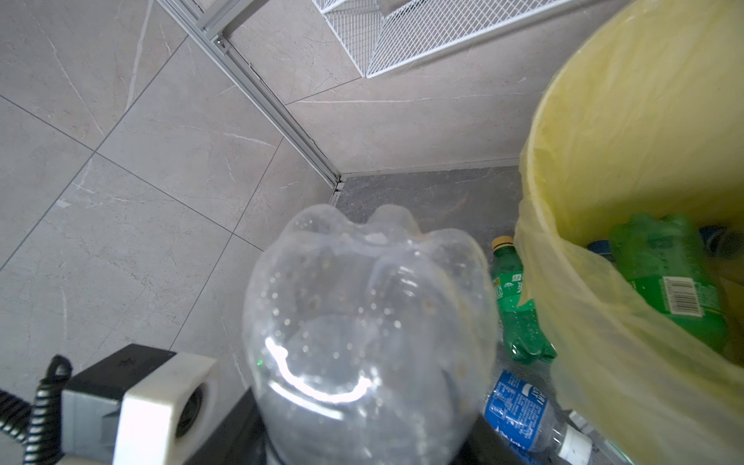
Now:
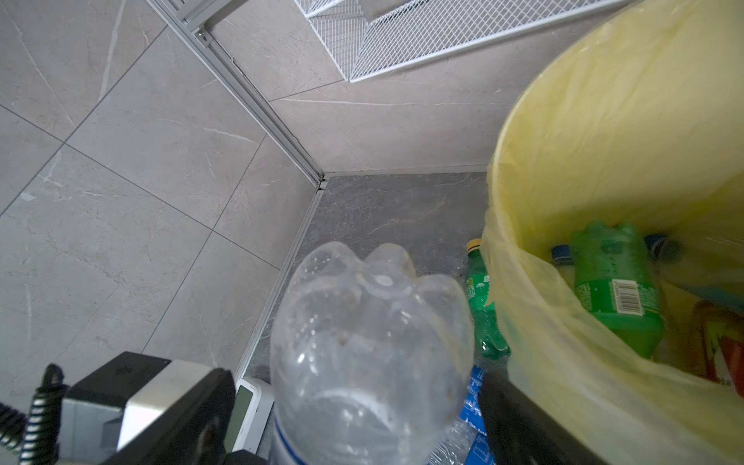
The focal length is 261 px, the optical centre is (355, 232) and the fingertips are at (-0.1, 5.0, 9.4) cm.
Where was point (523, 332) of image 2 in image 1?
[571, 333]
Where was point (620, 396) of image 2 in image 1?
[701, 409]
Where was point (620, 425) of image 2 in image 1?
[705, 444]
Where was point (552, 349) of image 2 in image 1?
[609, 353]
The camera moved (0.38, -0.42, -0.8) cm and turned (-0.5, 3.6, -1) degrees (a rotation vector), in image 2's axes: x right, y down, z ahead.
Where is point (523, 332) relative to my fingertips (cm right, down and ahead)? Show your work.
In image 1: (571, 333)
Lens distortion: small
With the camera's turn undone = (571, 333) rotated by (0.5, -3.6, 1) degrees = (542, 329)
Parallax in x = 542 - 523 = 19 px
Pixels from centre = 542 - 355 = 187 px
Depth = (focal length * move right - pixels from centre * move ahead) / parallax = (261 * 0.38 - 187 * (-0.8)) / 19 = (99.18 - (-149.6)) / 19 = 248.78 / 19 = 13.1 cm
Right of the camera ~ 8.5 cm
Down from the camera ~ 4.7 cm
Offset = (right, down, depth) - fingertips = (8.5, 4.7, 13.1) - (-0.1, 5.0, 9.4) = (8.6, -0.3, 3.7) cm
Would closing now pinch that exact spot? no
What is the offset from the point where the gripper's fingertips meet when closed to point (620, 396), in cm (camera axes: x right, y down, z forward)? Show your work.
In image 1: (701, 409)
Lens distortion: small
With the camera's turn undone = (701, 409) rotated by (0.5, -3.6, 1) degrees = (655, 398)
Parallax in x = 655 - 620 = 35 px
Pixels from centre = 655 - 355 = 300 px
Depth = (focal length * move right - pixels from centre * move ahead) / parallax = (261 * 0.38 - 300 * (-0.8)) / 35 = (99.18 - (-240)) / 35 = 339.18 / 35 = 9.7 cm
Right of the camera ~ 9.9 cm
Down from the camera ~ 5.7 cm
Offset = (right, down, depth) - fingertips = (9.9, 5.7, 9.7) - (-0.1, 5.0, 9.4) = (10.0, 0.7, 0.3) cm
Would closing now pinch that exact spot? no
